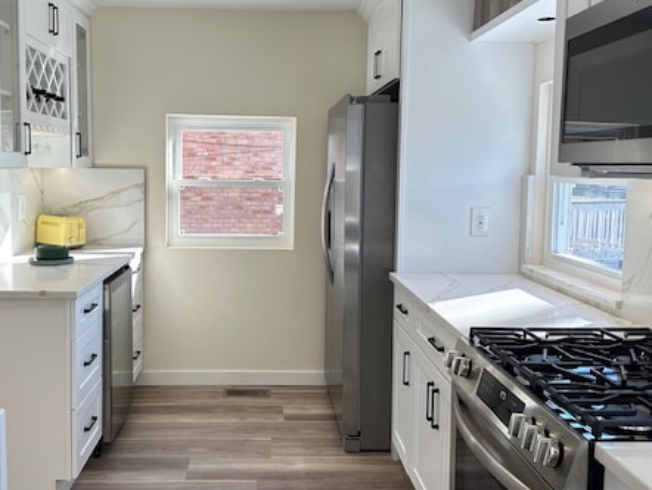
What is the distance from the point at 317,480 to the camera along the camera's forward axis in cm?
290

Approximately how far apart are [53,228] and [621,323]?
9.88 feet

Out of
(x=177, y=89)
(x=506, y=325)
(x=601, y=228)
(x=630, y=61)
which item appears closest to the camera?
(x=630, y=61)

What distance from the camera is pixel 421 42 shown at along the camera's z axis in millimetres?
2935

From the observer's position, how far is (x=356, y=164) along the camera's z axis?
301 centimetres

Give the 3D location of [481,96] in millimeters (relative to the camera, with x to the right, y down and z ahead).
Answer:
(742, -714, 2994)

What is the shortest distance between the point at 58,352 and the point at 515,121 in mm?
2322

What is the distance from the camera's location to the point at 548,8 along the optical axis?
237 cm

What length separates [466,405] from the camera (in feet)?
6.02

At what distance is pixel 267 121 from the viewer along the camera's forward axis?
4009mm

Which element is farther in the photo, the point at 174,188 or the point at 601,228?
the point at 174,188

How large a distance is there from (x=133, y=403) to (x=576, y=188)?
2.75 m

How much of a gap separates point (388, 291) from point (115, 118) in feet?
6.82

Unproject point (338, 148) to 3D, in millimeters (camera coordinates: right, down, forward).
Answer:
(64, -515, 3260)

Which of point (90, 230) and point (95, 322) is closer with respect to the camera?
point (95, 322)

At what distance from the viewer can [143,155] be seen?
386 cm

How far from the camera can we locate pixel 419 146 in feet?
9.77

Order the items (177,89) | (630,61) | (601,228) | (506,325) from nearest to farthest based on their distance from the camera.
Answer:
(630,61), (506,325), (601,228), (177,89)

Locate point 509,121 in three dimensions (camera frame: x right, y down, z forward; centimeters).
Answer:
(88, -59, 301)

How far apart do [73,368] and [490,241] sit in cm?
201

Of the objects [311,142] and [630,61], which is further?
[311,142]

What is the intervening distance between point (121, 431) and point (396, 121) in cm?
219

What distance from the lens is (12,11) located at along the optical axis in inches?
101
